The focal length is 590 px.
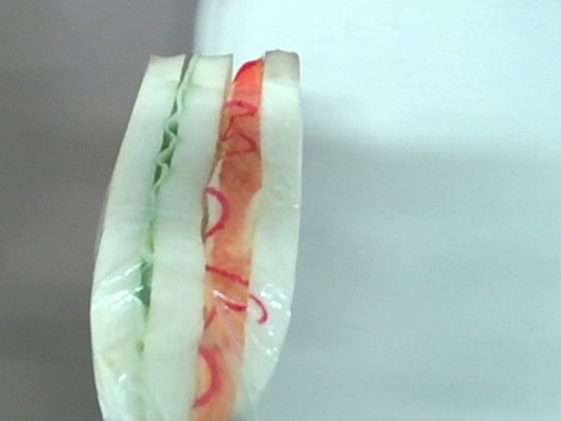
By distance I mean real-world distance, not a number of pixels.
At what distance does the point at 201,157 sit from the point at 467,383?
0.233 m

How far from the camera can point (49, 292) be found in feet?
1.002

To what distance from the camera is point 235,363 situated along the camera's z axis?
141 millimetres

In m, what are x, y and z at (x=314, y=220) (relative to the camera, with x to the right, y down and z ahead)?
(0.017, 0.005, 0.300)

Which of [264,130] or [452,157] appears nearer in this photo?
[264,130]

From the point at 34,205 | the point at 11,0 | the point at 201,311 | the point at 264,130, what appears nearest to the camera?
the point at 201,311

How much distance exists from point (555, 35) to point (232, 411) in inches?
9.19

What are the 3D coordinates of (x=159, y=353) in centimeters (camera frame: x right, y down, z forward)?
(-2.9, 3.4, 13.9)

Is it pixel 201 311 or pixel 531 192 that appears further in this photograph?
pixel 531 192

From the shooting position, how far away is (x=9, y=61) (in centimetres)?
27.0

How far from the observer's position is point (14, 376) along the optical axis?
31.9 centimetres

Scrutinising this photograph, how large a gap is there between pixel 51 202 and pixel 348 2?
17.3cm

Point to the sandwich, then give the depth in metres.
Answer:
(195, 292), 0.148 metres

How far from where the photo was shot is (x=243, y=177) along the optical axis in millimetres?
164

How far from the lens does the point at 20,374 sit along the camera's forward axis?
31.9 centimetres

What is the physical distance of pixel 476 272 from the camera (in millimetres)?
311

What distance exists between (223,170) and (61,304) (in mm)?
186

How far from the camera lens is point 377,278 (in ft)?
1.018
